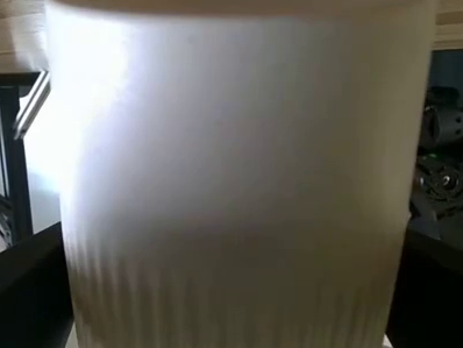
Right now, the cup located at (239, 72) is 2.6 in from the gripper tips.
